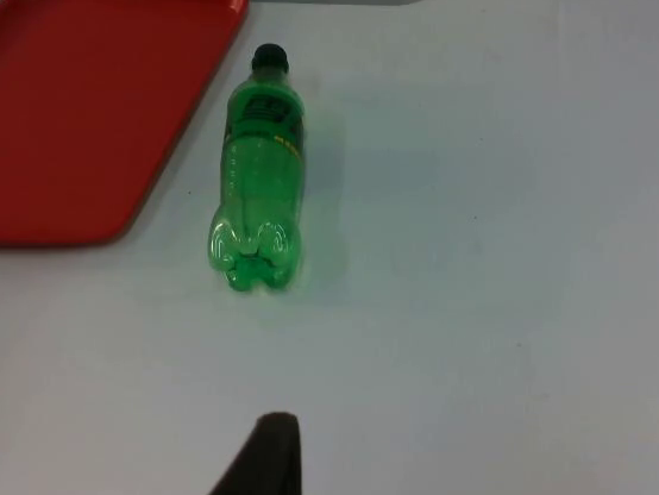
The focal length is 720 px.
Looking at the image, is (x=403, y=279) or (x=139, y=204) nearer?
(x=403, y=279)

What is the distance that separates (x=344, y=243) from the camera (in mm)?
521

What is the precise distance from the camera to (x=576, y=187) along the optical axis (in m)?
0.54

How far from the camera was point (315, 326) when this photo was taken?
0.47m

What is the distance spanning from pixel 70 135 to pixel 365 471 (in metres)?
0.39

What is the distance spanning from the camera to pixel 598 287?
48.0 centimetres

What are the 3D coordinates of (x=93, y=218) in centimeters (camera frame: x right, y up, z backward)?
(-17.8, 2.2, -55.0)

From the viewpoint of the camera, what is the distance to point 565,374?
438 millimetres

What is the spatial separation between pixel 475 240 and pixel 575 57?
240mm

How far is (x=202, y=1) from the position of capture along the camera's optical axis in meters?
0.74

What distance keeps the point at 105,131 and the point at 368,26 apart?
0.878 feet

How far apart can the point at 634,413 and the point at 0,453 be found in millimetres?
370

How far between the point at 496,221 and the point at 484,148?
0.265 feet

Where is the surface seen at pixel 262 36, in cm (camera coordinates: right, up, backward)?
(-6.5, 20.3, -70.6)

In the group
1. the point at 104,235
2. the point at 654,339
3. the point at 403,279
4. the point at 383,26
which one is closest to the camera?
the point at 654,339

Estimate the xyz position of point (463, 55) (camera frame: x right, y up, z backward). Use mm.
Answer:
(121, 174, -662)

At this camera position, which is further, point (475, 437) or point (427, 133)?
point (427, 133)

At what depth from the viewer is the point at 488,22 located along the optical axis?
2.280 ft

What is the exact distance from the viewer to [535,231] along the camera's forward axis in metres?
0.52

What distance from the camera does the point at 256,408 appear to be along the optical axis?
17.17 inches

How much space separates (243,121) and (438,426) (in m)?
0.26

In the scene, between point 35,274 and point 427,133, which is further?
point 427,133

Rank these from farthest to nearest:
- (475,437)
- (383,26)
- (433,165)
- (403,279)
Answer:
(383,26) → (433,165) → (403,279) → (475,437)
